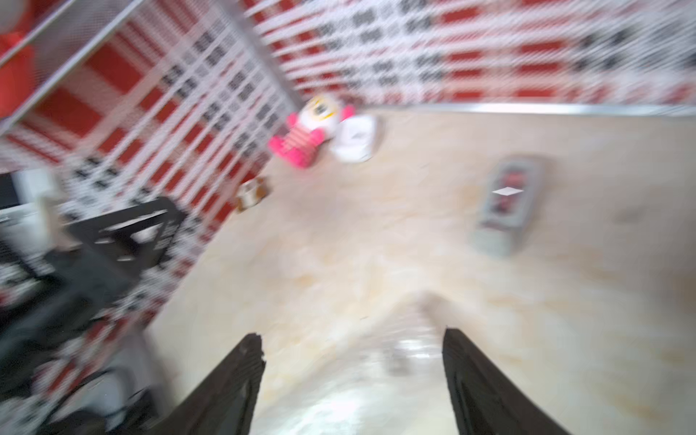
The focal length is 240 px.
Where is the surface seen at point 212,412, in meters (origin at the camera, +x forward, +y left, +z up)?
(0.064, 0.036, -0.049)

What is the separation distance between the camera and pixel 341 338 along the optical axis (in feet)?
1.212

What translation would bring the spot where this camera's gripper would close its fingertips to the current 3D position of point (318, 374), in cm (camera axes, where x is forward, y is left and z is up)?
(26.3, 4.6, -16.9)

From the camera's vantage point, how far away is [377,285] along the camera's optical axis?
385 mm

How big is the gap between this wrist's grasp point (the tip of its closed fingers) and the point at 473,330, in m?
0.268

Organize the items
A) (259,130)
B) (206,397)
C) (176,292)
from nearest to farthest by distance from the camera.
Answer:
(206,397), (176,292), (259,130)

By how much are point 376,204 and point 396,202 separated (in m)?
0.040

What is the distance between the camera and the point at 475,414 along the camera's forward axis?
77 mm

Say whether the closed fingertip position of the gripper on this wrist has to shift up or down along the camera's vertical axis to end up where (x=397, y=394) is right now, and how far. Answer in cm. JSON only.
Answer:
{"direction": "down", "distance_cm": 15.8}

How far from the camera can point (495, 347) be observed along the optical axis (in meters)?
0.282

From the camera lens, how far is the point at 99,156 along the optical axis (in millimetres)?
511

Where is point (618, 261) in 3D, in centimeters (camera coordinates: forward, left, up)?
(27.1, -30.1, -4.9)

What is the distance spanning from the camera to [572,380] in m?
0.243

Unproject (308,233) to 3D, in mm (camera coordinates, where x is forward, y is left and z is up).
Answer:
(508, 84, -37)

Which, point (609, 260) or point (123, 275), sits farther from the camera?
point (609, 260)

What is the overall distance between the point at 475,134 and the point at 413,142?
114 mm

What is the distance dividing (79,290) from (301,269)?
0.296m

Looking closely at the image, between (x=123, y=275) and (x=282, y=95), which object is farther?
(x=282, y=95)

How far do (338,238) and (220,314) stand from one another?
29.3 cm

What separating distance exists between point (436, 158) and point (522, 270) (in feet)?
0.746

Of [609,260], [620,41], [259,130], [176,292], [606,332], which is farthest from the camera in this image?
[259,130]

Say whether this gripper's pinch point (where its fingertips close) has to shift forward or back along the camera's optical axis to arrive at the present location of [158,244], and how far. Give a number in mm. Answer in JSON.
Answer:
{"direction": "forward", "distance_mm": 151}

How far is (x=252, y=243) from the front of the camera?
22.73 inches

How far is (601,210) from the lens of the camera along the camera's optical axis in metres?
0.301

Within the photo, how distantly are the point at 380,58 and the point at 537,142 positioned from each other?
33.8cm

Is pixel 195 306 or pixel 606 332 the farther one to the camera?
pixel 195 306

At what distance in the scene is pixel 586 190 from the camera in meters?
0.320
